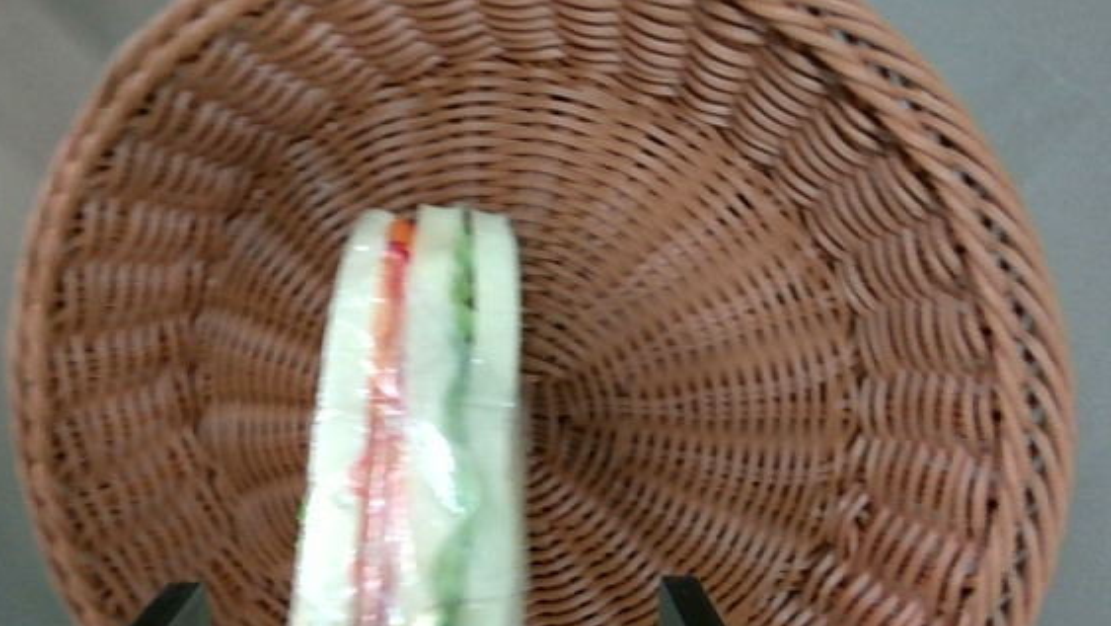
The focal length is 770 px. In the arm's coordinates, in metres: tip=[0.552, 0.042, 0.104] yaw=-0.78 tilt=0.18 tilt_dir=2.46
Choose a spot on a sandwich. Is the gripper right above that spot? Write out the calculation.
Sandwich: at (411, 516)
Going straight down, the gripper lands at: (438, 535)
Error right in the image ≈ -0.007 m
Error up in the image ≈ 0.003 m
Image right, in the arm's axes = (cos(yaw), sin(yaw)) = (cos(-0.78), sin(-0.78)) = (0.711, -0.703)
Image up, in the arm's axes = (-sin(yaw), cos(yaw)) = (0.703, 0.711)
Move = error right · image right + error up · image up = -0.007 · (0.711, -0.703) + 0.003 · (0.703, 0.711) = (-0.003, 0.007) m
Target = tip + move = (0.552, 0.042) + (-0.003, 0.007) = (0.549, 0.049) m
Distance to move = √((-0.003)² + 0.007²) = 0.008 m
Lined up (within 0.02 m)? 0.008 < 0.02, so yes
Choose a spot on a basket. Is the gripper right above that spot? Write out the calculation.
Basket: at (796, 320)
Going straight down, the gripper lands at: (438, 535)
Error right in the image ≈ 0.093 m
Error up in the image ≈ 0.036 m
Image right, in the arm's axes = (cos(yaw), sin(yaw)) = (cos(-0.78), sin(-0.78)) = (0.711, -0.703)
Image up, in the arm's axes = (-sin(yaw), cos(yaw)) = (0.703, 0.711)
Move = error right · image right + error up · image up = 0.093 · (0.711, -0.703) + 0.036 · (0.703, 0.711) = (0.091, -0.040) m
Target = tip + move = (0.552, 0.042) + (0.091, -0.040) = (0.643, 0.002) m
Distance to move = √(0.091² + (-0.040)²) = 0.099 m
Lined up (within 0.02 m)? 0.099 ≥ 0.02, so no
